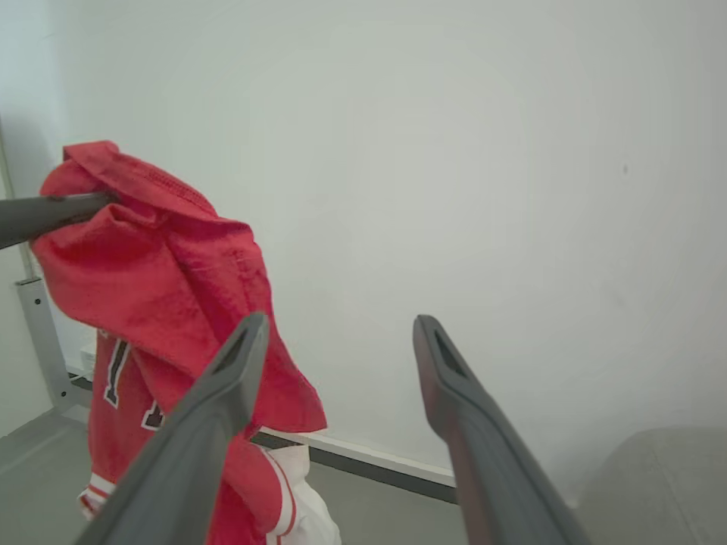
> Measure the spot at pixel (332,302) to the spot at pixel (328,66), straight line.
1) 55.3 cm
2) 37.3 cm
2
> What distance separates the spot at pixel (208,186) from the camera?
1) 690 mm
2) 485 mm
1
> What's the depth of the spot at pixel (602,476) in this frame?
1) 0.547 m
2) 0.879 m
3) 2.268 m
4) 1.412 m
1
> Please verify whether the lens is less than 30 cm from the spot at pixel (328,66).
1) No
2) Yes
1
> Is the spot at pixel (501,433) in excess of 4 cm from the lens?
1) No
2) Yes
2
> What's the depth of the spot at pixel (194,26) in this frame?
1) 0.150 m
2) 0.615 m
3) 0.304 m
2
